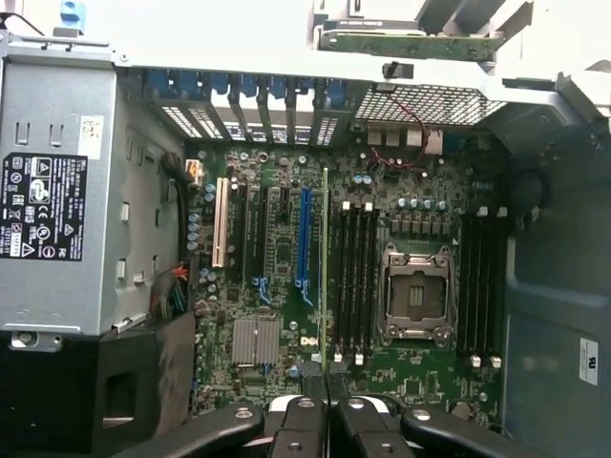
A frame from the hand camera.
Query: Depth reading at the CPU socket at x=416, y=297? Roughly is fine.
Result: 15 in
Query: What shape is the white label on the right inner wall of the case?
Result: Rectangular
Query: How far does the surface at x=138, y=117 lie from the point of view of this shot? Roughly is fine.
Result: 10 in
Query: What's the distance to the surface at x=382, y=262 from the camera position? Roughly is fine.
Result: 15 in
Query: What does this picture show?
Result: A robot gripper holds a thin, upright green strip over the green motherboard inside an open computer case.
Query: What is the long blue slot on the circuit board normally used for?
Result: Plugging in an expansion card
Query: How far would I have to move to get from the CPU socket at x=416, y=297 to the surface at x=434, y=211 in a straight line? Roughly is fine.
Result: 3 in
